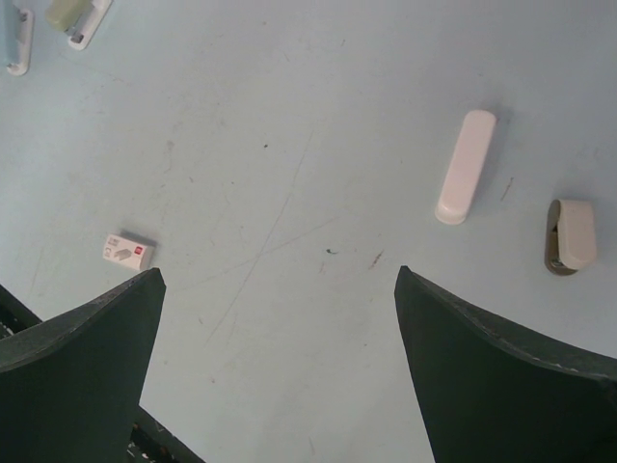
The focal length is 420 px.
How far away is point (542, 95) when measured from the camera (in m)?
0.422

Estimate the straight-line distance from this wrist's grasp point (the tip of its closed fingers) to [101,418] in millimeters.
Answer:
71

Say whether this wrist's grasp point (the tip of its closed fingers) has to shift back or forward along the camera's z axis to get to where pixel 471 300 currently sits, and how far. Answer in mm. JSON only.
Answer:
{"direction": "forward", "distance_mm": 248}

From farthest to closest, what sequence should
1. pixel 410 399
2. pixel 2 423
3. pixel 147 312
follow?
pixel 410 399
pixel 147 312
pixel 2 423

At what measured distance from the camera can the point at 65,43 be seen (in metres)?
0.568

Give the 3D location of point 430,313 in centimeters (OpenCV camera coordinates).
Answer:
(3.3, 2.2, 11.5)

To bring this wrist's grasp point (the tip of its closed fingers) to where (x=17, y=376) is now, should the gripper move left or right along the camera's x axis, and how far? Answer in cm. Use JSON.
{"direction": "left", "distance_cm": 3.6}

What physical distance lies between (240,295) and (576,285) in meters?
0.318

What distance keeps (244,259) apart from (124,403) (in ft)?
1.120

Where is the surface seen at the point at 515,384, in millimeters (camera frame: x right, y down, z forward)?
(36, 27, 76)

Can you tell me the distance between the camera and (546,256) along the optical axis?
39.0cm

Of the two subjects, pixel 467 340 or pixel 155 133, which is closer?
pixel 467 340

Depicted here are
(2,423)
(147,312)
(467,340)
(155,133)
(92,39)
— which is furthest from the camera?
(92,39)

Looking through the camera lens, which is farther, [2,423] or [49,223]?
[49,223]

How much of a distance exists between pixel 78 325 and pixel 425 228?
1.214 ft

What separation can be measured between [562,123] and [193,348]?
435 millimetres

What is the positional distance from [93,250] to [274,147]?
0.834ft

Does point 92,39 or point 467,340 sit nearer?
point 467,340

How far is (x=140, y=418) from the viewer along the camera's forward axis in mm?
442

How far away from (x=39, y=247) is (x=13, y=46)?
29.1 cm

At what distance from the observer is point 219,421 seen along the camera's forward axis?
42.1cm

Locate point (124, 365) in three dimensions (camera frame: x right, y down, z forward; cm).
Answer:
(-5.0, 3.6, 10.9)

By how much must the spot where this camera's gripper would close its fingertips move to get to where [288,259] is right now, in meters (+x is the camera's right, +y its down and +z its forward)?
(-0.010, 0.013, 0.291)

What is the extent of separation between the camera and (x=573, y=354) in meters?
0.081

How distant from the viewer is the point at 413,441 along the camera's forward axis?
0.383 metres

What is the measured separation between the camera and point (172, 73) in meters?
0.519

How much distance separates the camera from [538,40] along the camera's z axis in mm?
433
